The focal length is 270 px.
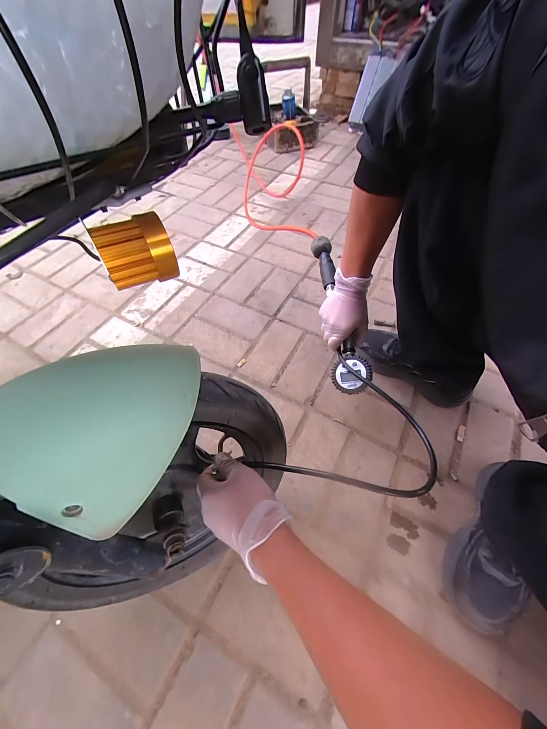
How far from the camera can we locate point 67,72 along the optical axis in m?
0.11

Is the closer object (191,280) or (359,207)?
(359,207)

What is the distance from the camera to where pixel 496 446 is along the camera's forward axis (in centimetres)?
54.7

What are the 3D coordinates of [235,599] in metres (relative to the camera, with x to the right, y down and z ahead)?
(-0.060, 0.370, 0.423)

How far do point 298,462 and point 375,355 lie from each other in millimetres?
293

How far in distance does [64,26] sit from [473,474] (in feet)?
2.35

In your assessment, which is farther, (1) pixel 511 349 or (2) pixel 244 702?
(2) pixel 244 702

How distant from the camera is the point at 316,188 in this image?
109.6cm

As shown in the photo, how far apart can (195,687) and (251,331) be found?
63.3 centimetres

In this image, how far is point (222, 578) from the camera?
1.427 ft

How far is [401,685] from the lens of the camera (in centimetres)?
14.7

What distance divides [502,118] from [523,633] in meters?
0.64

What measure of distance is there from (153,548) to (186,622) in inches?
8.65

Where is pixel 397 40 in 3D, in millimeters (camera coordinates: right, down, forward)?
(612, -1596, 1319)

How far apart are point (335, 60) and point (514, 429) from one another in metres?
1.74

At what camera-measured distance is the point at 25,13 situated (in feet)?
0.32

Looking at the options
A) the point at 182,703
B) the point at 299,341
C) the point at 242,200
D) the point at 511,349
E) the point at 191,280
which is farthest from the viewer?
the point at 242,200

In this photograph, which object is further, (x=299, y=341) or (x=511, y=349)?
(x=299, y=341)

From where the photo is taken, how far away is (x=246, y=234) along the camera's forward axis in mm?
923

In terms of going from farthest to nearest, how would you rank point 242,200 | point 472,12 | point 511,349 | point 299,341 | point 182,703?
point 242,200 > point 299,341 > point 182,703 > point 472,12 > point 511,349

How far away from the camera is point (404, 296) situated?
1.511 feet

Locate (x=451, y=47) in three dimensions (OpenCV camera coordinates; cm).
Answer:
(14.6, -26.0, 22.0)

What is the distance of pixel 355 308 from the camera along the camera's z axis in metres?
0.49
